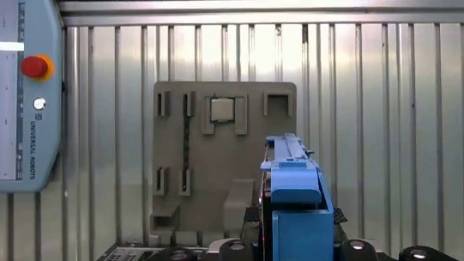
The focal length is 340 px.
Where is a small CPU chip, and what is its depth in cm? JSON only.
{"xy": [221, 109], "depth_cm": 48.7}
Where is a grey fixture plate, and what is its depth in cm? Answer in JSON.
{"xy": [224, 157], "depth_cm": 49.4}
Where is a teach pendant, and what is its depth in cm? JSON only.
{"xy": [22, 89], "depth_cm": 47.0}
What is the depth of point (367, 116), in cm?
51.0
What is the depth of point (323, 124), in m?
0.51
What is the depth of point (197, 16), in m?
0.51
